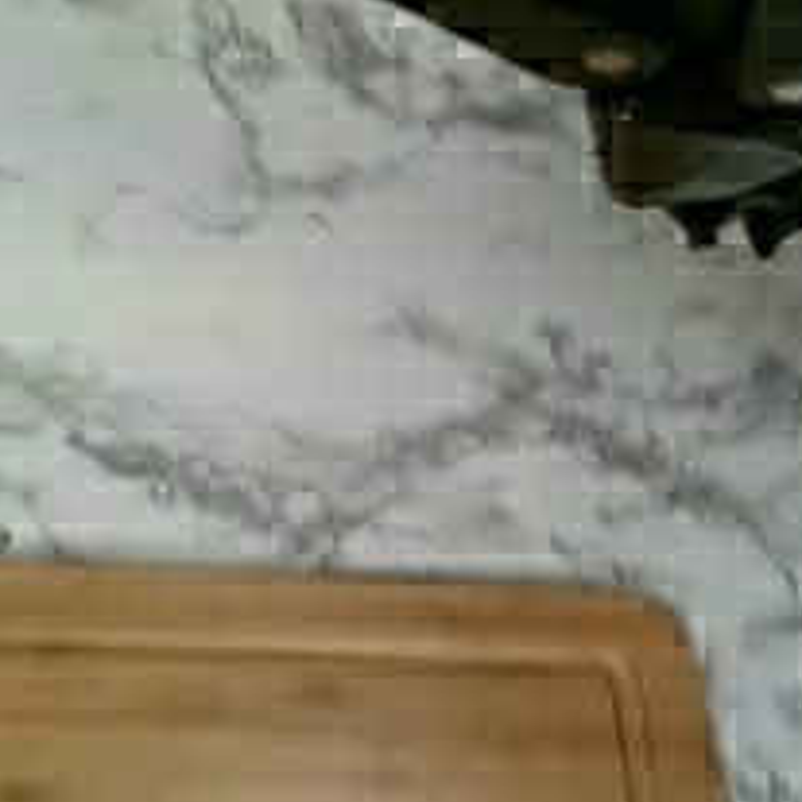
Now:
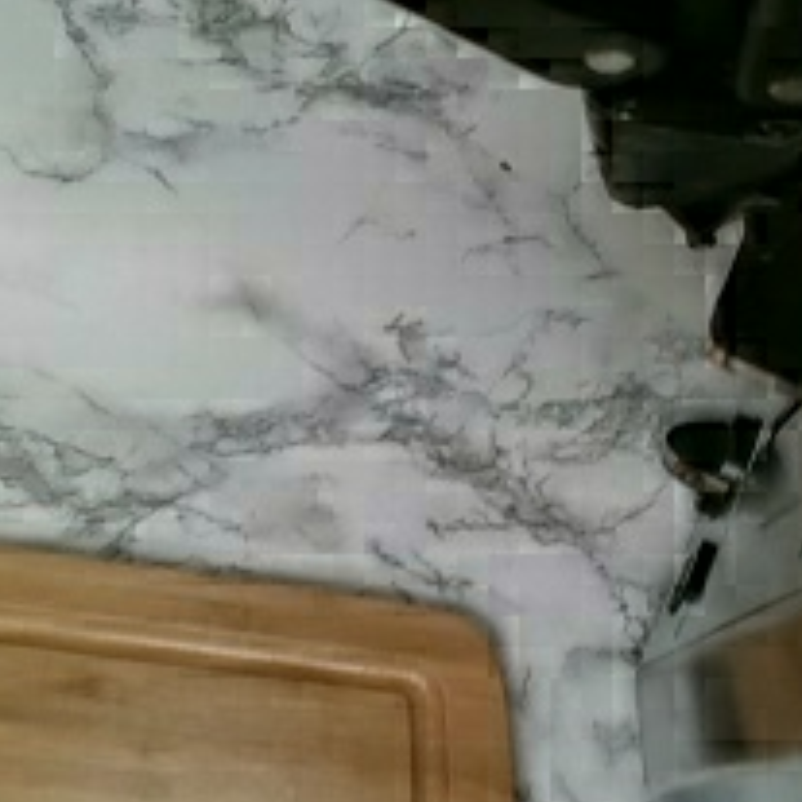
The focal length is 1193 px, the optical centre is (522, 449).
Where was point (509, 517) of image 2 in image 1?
[672, 501]
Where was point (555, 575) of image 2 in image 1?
[726, 550]
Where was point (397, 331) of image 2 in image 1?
[547, 337]
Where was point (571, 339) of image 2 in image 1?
[707, 326]
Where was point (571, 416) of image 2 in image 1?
[717, 399]
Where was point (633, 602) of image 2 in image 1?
[799, 573]
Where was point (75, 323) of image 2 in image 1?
[258, 364]
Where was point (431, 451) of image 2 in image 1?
[594, 446]
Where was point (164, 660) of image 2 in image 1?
[385, 661]
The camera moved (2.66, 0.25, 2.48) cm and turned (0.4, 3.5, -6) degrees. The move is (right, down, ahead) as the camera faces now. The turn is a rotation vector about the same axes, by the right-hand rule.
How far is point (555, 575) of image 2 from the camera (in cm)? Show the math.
In image 1: (726, 550)
Lens distortion: small
Without the rotation = (726, 550) rotated by (-0.4, -3.5, 6) degrees = (640, 574)
Shift in x = 640 − 555 = 85 px
Pixels from centre = 640 − 522 = 118 px
Depth = (focal length × move right − pixels from centre × move ahead) ÷ shift = (1193 × 2.66 − 118 × 2.48) ÷ 85 = (3173.38 − 292.64) ÷ 85 = 2880.74 ÷ 85 = 33.9 cm
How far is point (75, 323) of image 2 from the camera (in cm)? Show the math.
In image 1: (258, 364)
Lens distortion: small
Without the rotation = (258, 364) rotated by (-0.4, -3.5, 6) degrees = (191, 340)
Shift in x = 191 − 75 = 116 px
Pixels from centre = 191 − 522 = -331 px
Depth = (focal length × move right − pixels from centre × move ahead) ÷ shift = (1193 × 2.66 − (-331) × 2.48) ÷ 116 = (3173.38 − (-820.88)) ÷ 116 = 3994.26 ÷ 116 = 34.4 cm
